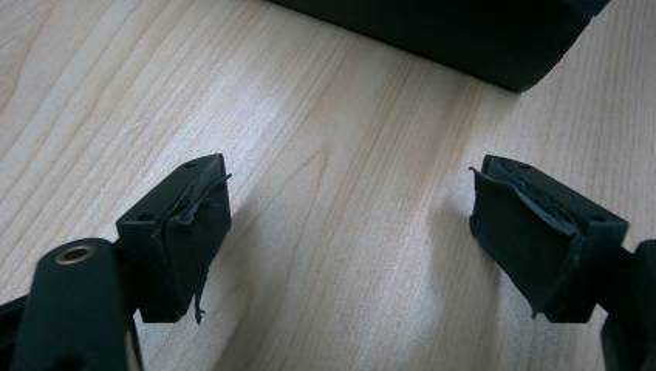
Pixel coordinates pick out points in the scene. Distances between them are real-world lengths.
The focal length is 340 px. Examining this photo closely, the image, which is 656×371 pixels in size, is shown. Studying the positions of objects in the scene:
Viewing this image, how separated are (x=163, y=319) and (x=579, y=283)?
0.082m

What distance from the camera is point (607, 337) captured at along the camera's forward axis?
6.0 centimetres

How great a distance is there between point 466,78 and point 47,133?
0.152 m

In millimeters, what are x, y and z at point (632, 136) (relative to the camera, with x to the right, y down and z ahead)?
(106, -17, 116)

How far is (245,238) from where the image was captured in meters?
0.100

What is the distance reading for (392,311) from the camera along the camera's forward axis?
9.1 cm

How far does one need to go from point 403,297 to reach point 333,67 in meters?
0.086

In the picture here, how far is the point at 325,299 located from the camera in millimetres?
93

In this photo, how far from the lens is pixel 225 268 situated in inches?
3.78

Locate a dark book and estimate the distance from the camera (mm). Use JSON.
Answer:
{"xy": [466, 31], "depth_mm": 109}

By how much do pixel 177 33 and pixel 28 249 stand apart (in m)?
0.093

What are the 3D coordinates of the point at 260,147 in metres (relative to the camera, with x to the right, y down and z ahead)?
(-0.023, -0.013, 0.113)

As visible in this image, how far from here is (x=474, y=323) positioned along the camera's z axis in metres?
0.090

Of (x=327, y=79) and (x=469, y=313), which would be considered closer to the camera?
(x=469, y=313)

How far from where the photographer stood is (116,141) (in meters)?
0.114

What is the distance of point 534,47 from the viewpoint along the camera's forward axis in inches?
4.01

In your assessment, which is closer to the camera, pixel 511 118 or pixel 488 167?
pixel 488 167

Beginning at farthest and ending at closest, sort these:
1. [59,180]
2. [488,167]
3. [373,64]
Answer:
[373,64] → [59,180] → [488,167]
